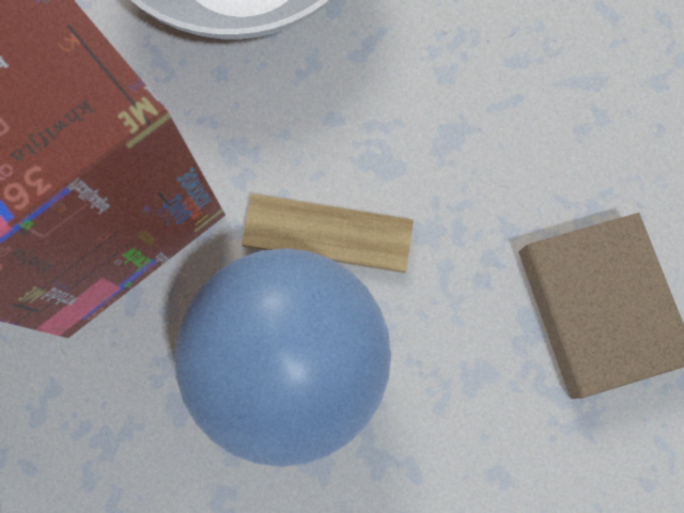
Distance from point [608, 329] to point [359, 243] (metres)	0.092
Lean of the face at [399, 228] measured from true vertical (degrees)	90
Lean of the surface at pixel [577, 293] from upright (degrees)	90
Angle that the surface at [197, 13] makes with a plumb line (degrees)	48
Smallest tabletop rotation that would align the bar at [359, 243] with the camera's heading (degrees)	85
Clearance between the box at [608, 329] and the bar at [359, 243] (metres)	0.041
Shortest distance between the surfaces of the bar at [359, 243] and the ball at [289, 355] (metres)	0.015
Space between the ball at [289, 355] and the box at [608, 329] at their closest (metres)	0.062
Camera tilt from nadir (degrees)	12
